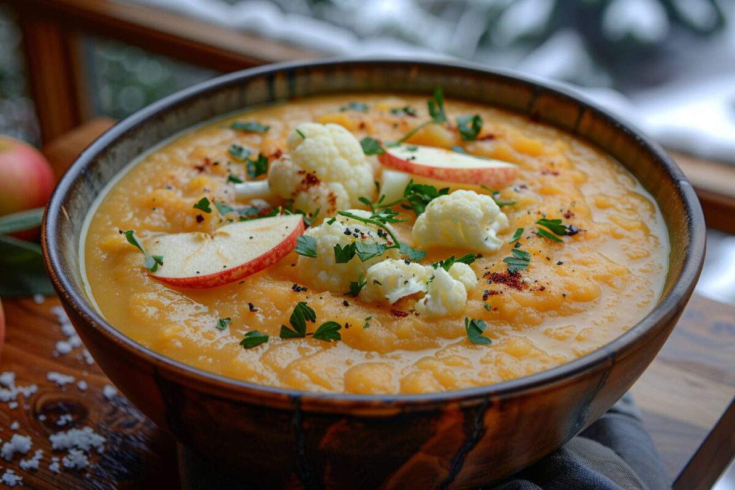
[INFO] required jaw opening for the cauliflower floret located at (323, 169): 3.6 cm
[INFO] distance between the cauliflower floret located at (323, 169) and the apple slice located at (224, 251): 4.9 cm
